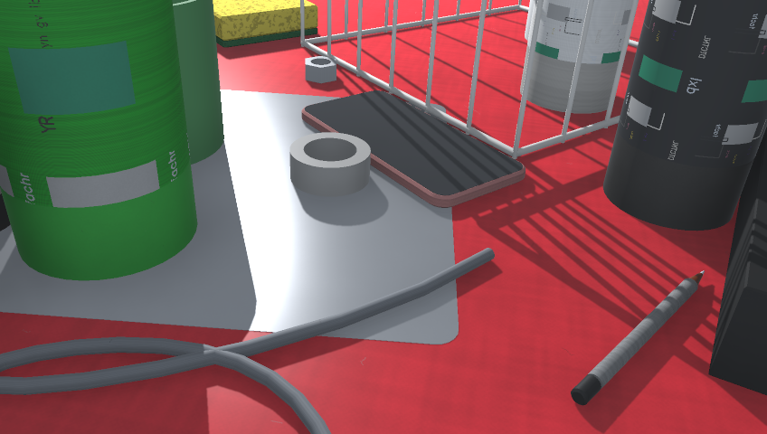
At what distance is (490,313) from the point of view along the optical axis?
310mm

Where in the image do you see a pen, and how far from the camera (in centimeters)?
(634, 341), 28.7 centimeters

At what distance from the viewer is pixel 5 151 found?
0.286 m

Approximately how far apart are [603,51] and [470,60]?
0.492ft

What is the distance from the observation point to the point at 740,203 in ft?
1.309

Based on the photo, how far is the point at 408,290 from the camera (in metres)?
0.311

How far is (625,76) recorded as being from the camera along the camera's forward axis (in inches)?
23.73

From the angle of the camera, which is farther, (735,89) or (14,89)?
(735,89)

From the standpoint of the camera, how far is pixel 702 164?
359mm

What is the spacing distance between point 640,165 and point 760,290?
0.441 feet

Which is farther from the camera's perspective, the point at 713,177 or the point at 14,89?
the point at 713,177

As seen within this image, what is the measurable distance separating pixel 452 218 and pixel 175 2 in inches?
9.13

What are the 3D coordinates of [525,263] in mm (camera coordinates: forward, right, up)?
(345, 73, -24)

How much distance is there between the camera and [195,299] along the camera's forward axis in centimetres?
30.8

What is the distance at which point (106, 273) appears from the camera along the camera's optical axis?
31.6cm

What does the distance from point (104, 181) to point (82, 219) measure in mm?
21

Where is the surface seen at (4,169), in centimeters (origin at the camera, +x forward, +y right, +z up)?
(29.3, -16.5, 2.1)

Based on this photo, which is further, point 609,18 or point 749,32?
point 609,18
